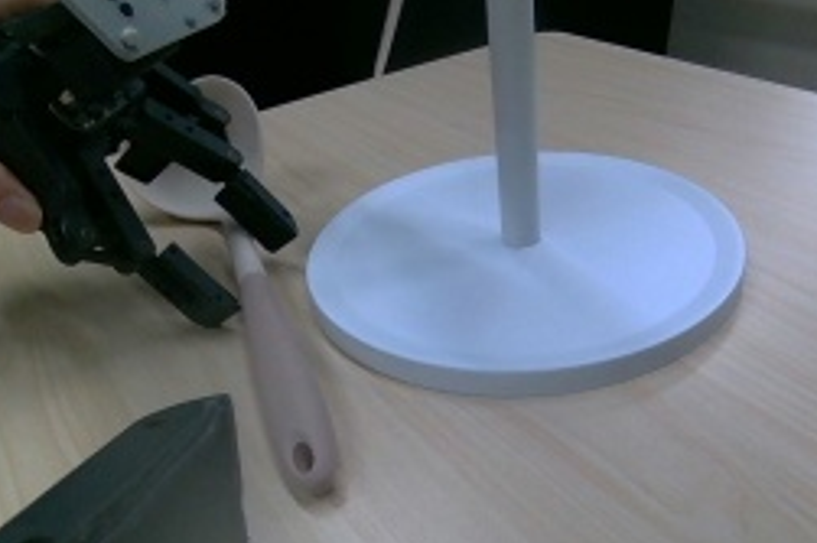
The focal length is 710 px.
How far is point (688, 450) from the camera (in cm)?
24.4
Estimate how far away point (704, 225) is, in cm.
34.2
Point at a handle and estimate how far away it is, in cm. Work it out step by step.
Position in the image: (294, 411)
Edge pixels: (251, 366), (304, 348)
Size in pixels = sqrt((304 - 251)**2 + (366 - 348)**2) = 56 px
True size ~ 2.1 cm
Distance from the camera = focal length * true size / size in pixels = 710 * 2.1 / 56 = 26.6 cm
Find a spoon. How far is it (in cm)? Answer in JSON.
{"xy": [180, 193], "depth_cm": 39.8}
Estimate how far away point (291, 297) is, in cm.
34.1
